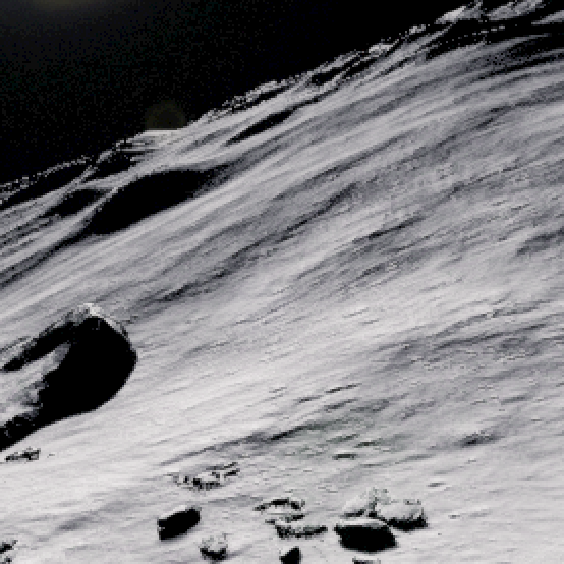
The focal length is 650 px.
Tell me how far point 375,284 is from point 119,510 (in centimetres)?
2750

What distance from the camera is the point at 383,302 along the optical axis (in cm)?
4055

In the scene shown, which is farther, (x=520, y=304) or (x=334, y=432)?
(x=520, y=304)

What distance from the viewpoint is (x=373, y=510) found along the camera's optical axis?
18.0 meters

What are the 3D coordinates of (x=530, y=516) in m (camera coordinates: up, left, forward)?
(-5.29, -5.60, 16.70)

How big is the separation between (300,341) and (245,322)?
503 inches

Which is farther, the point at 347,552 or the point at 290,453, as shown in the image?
the point at 290,453

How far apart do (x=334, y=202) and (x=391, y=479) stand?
57988 mm

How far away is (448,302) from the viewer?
35804 mm

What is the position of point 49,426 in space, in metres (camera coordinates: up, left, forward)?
(-8.87, 14.58, 40.40)

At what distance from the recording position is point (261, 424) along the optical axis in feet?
89.5

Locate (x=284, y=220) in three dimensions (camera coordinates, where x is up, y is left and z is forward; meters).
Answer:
(7.60, 0.12, 78.86)

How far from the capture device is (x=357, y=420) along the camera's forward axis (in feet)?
82.0

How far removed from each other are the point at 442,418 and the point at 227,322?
31.6 meters

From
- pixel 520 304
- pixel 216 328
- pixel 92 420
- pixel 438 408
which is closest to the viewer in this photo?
pixel 438 408

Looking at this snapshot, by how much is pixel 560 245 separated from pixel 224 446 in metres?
23.9

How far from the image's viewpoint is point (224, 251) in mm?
77714

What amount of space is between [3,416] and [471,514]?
32.0 m

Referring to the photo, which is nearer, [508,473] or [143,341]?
[508,473]

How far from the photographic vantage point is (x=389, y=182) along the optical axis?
73.7 meters

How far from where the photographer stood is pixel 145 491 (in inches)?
903

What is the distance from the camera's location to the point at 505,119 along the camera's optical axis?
80.0 meters

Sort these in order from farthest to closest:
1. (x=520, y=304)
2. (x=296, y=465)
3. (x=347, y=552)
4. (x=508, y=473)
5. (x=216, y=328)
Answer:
1. (x=216, y=328)
2. (x=520, y=304)
3. (x=296, y=465)
4. (x=508, y=473)
5. (x=347, y=552)
